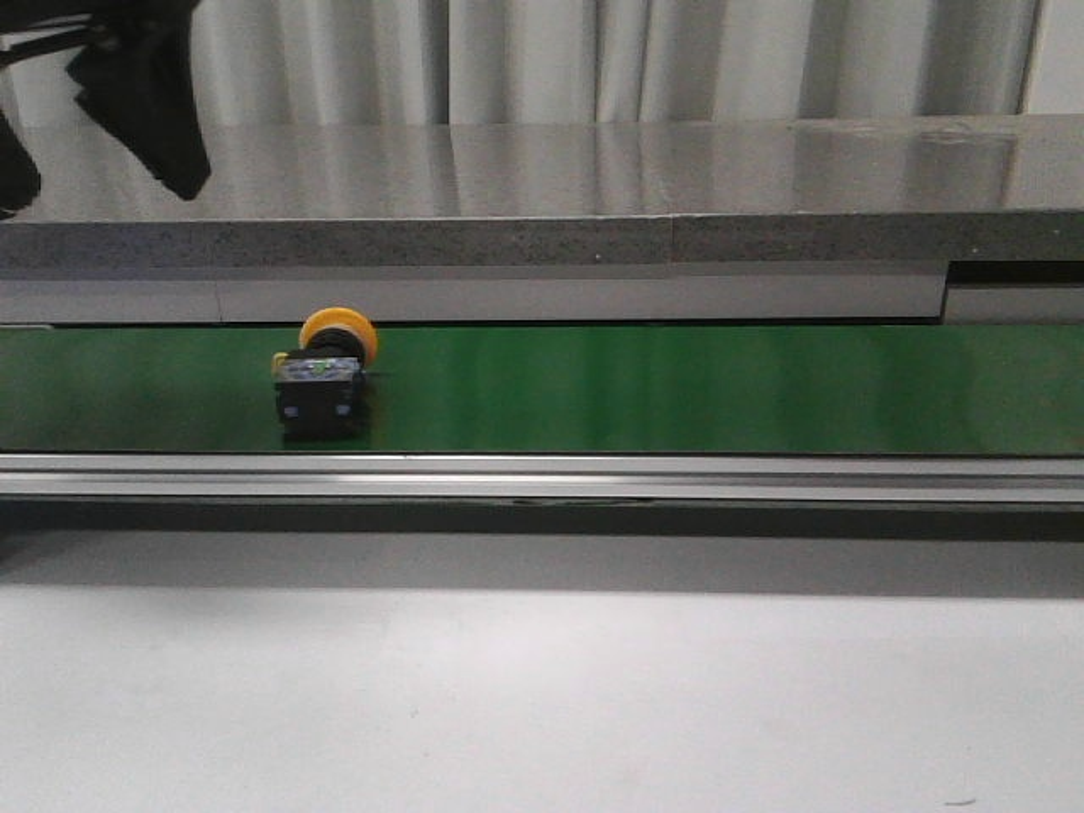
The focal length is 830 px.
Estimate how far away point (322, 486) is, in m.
0.369
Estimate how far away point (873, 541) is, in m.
0.406
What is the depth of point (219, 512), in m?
0.443
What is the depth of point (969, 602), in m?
0.364
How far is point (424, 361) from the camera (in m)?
0.446
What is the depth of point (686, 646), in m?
0.344
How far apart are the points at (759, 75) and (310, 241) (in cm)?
82.1
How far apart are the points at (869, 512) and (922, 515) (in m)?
0.025
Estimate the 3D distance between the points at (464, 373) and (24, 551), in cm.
23.3
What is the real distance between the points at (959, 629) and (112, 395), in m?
0.406
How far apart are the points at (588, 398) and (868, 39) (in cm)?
106.7
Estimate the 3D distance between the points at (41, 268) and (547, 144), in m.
0.738
